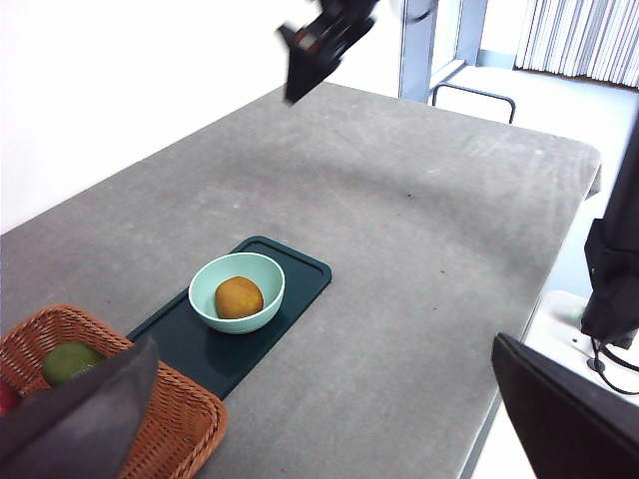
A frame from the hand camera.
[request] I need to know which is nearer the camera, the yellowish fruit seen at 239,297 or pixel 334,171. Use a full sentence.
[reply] The yellowish fruit seen at 239,297 and pixel 334,171 differ in depth, and the closer of them is the yellowish fruit seen at 239,297.
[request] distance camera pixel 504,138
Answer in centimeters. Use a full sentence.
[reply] The distance between the lens and pixel 504,138 is 96.3 cm.
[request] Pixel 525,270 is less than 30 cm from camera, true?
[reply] nope
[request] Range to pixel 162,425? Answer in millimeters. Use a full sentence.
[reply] Seen from the camera, pixel 162,425 lies at a depth of 487 mm.
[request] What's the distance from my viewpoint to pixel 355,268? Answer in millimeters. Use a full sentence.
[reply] Pixel 355,268 has a depth from the camera of 675 mm.
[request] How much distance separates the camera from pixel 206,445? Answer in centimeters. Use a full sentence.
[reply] The z-distance from the camera to pixel 206,445 is 41.4 cm.
